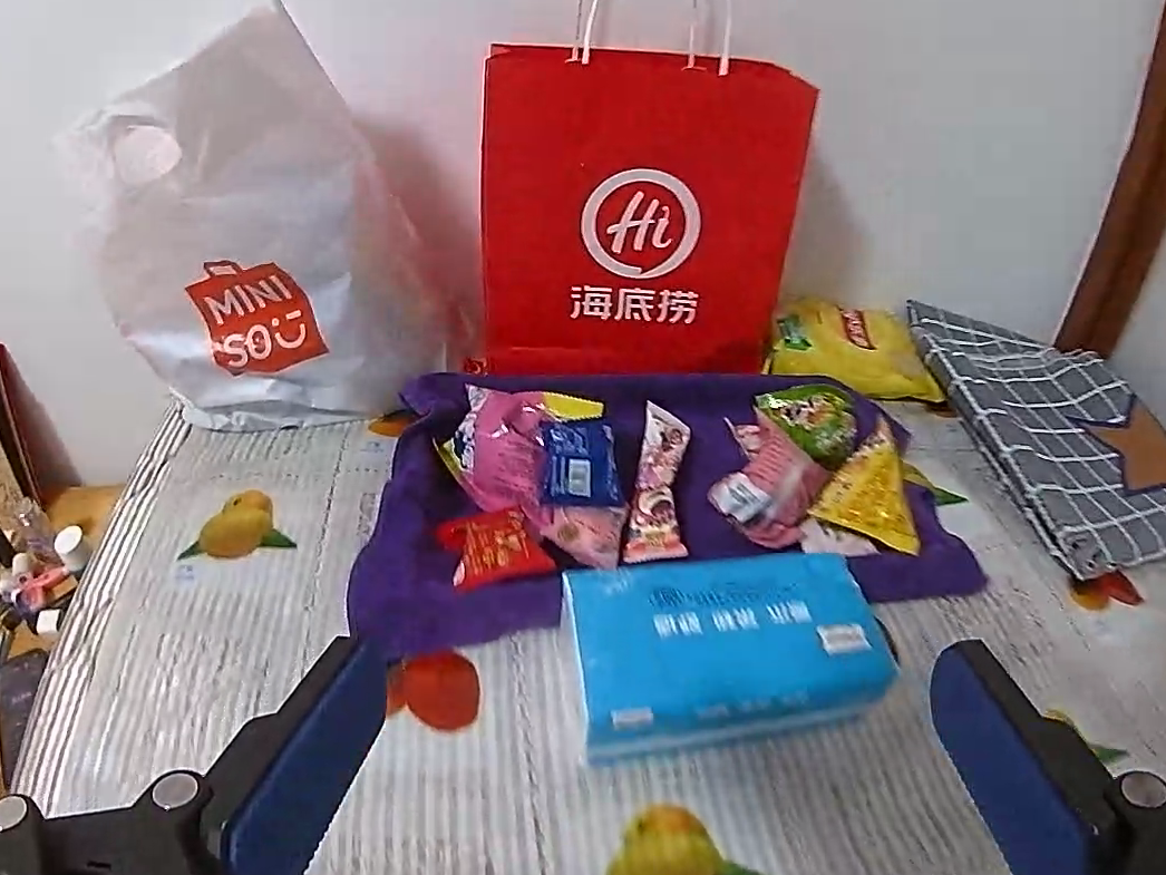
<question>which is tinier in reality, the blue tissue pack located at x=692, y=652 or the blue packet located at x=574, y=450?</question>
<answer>blue packet</answer>
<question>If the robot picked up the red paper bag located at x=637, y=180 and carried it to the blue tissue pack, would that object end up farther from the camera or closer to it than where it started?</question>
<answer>closer</answer>
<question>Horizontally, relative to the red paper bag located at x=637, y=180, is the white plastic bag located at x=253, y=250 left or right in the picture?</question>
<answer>left</answer>
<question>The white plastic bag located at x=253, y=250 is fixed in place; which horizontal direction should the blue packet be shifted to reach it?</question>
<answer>left</answer>
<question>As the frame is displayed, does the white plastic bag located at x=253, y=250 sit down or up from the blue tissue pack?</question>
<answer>up</answer>
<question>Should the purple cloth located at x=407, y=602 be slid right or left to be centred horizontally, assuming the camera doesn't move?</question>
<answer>right</answer>
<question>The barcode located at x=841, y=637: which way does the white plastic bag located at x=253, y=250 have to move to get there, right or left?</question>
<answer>right</answer>
